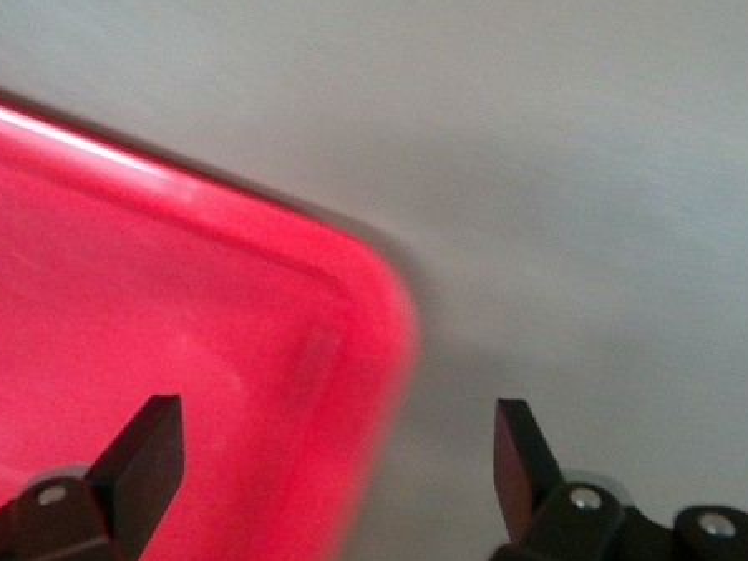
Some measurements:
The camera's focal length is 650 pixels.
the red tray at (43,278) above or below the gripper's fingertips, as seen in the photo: above
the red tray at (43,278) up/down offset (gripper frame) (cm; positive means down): -3.0
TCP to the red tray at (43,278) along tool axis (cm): 6.5
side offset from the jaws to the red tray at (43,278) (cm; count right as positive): -10.8
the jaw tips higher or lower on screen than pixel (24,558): higher
